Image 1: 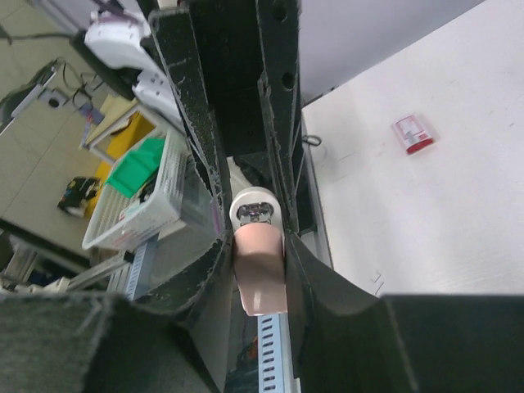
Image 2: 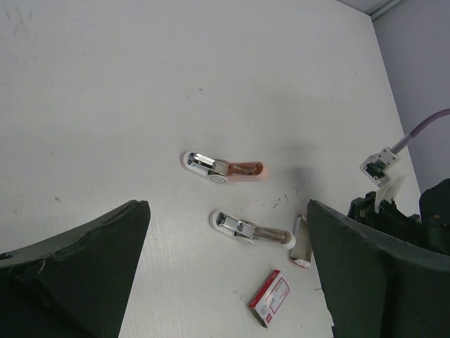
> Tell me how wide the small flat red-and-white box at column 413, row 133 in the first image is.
Around 1.4 inches, I'd say.
